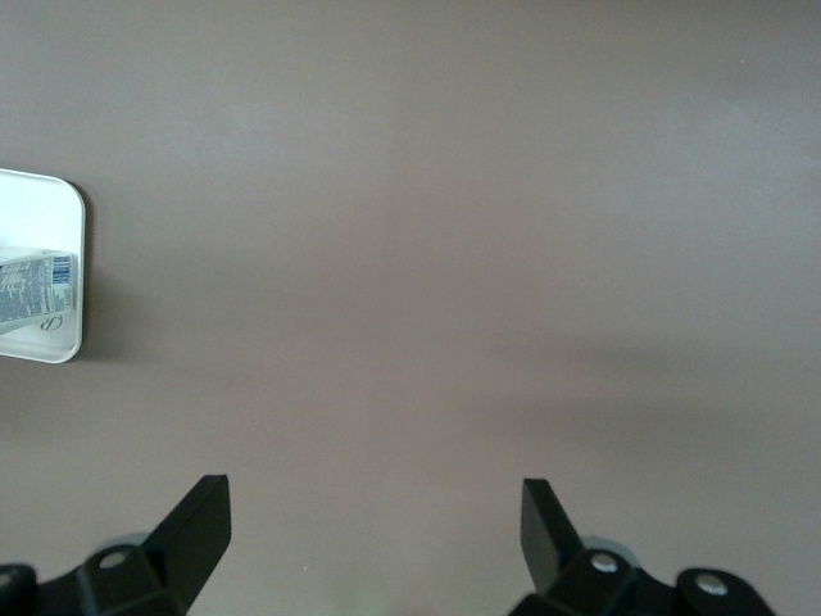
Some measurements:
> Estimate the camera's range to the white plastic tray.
The distance from the camera to the white plastic tray is 565 millimetres.
